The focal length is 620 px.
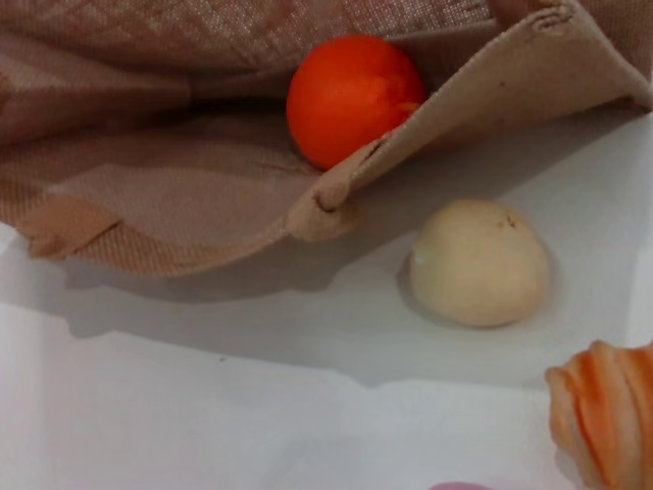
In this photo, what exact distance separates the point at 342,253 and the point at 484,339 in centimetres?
9.2

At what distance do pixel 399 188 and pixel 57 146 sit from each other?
20.2 cm

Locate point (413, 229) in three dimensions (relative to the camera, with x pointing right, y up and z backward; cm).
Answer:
(4.4, 0.9, -33.5)

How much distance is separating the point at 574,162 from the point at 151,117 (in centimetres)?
26.4

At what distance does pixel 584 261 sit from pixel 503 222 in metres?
0.06

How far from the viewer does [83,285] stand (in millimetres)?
346

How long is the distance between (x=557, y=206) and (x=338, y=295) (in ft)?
0.41

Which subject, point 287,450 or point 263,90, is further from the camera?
point 263,90

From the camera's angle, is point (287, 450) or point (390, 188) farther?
point (390, 188)

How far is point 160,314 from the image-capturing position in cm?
31.8

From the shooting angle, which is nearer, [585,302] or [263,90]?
[585,302]

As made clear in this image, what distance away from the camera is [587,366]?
0.22m

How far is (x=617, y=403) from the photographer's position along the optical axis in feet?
0.66

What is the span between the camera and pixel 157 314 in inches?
12.57

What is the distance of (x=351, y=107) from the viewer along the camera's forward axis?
32.4 cm

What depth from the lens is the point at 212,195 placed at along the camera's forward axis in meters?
0.36

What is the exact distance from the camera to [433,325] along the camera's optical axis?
0.28 metres

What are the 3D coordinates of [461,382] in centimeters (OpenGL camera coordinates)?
(5.3, -5.7, -25.9)

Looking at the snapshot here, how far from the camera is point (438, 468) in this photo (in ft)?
0.76

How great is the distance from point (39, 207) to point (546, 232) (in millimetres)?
265

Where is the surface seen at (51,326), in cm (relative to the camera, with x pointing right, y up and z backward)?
(-14.7, -4.2, -32.5)
